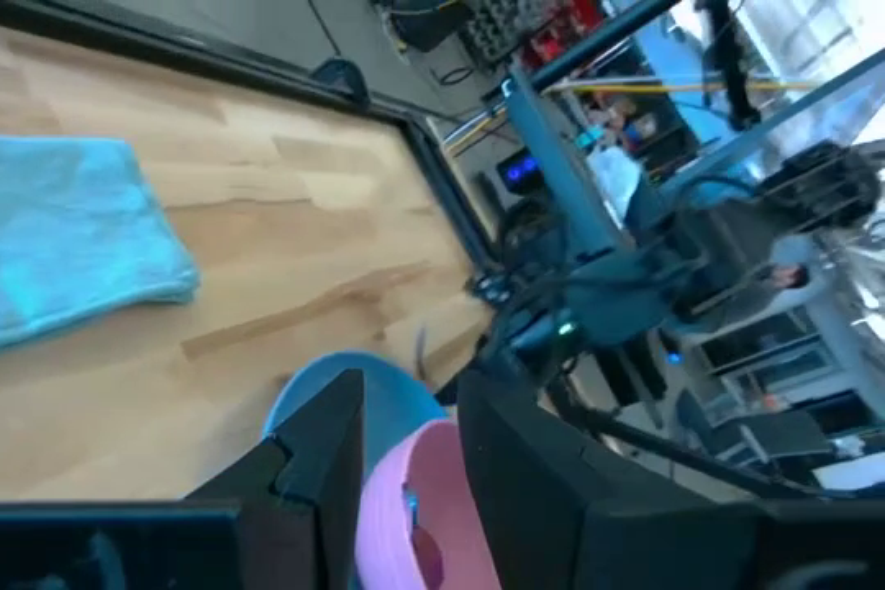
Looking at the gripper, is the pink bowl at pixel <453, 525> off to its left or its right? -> right
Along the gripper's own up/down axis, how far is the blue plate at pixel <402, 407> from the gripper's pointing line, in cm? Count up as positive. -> -18.4
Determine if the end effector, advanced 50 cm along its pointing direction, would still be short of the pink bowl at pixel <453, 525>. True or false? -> false
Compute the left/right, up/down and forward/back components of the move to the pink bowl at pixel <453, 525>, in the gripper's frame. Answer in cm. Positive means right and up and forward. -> (5.7, -24.7, 22.9)
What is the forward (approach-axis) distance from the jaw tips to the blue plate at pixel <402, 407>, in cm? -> 29.8
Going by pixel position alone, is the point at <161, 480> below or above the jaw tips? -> below
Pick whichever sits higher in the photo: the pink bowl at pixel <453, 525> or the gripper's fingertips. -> the gripper's fingertips
